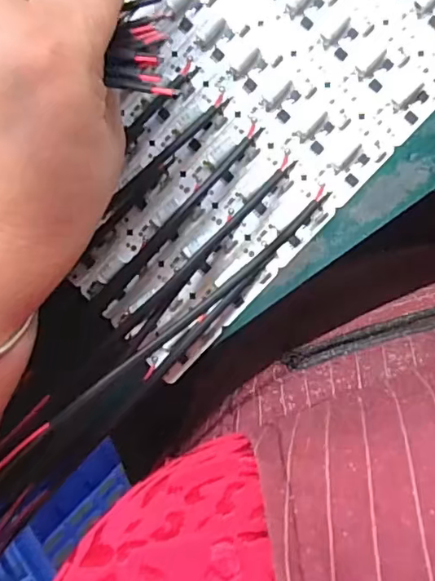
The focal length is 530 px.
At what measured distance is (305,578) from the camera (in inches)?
5.73

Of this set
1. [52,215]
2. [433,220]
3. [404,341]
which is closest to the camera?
[52,215]

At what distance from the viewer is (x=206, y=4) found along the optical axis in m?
0.215

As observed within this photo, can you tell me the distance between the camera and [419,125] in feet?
0.650

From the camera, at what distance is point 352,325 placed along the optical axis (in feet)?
0.869

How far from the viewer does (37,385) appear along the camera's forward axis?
252 mm

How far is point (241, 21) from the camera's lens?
21.2 centimetres

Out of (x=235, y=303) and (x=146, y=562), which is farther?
(x=235, y=303)

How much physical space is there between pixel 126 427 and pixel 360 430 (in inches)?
8.45

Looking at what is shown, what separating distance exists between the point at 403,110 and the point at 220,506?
0.519 feet

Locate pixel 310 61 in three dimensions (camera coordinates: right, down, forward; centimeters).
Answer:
(3.9, -9.7, 20.7)

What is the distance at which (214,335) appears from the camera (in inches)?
9.27

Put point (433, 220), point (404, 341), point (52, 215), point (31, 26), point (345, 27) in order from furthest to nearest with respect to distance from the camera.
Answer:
point (433, 220)
point (404, 341)
point (345, 27)
point (52, 215)
point (31, 26)

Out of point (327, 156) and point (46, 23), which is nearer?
point (46, 23)

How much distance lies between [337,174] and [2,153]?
0.123 m

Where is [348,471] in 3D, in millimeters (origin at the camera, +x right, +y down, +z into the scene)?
(40, 53, 164)

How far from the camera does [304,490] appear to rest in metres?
0.164

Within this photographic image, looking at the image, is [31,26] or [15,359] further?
[15,359]

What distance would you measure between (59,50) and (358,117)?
11.6 centimetres

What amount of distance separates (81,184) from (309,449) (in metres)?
0.112

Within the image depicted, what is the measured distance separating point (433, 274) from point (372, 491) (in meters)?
0.164

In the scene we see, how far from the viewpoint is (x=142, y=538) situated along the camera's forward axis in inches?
7.09

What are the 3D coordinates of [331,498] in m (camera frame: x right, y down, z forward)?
(0.034, 0.058, 0.159)
